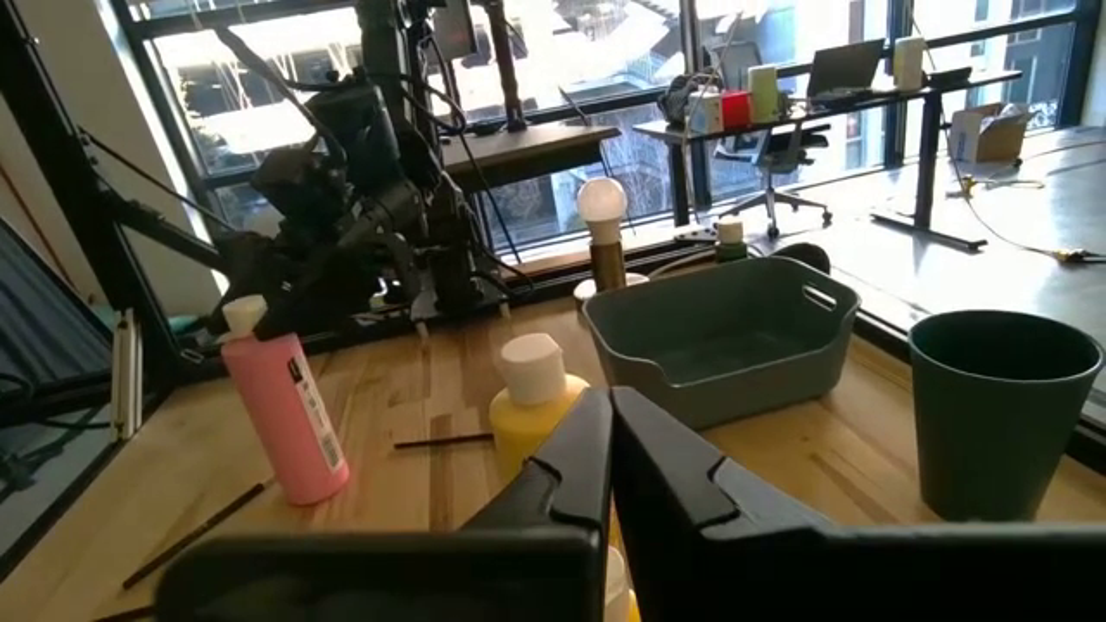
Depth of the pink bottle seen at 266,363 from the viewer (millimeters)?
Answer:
approx. 387 mm
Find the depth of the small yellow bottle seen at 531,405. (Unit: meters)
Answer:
approx. 0.247 m
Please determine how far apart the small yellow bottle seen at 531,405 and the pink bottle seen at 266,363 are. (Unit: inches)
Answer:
approx. 9.4 in
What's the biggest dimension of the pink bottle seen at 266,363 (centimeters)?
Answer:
approx. 16.3 cm
